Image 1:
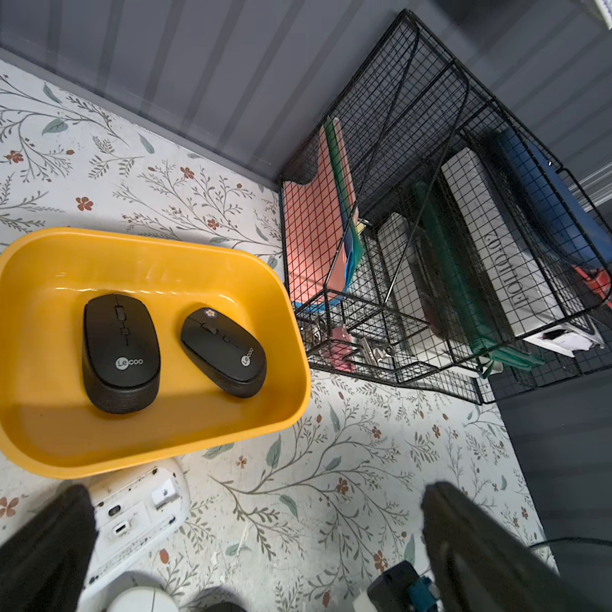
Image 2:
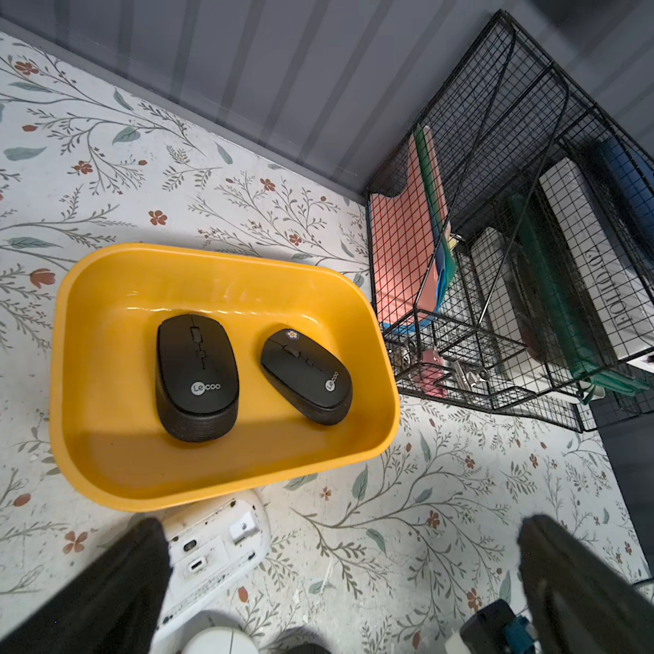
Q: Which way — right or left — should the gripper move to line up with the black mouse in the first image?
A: Left
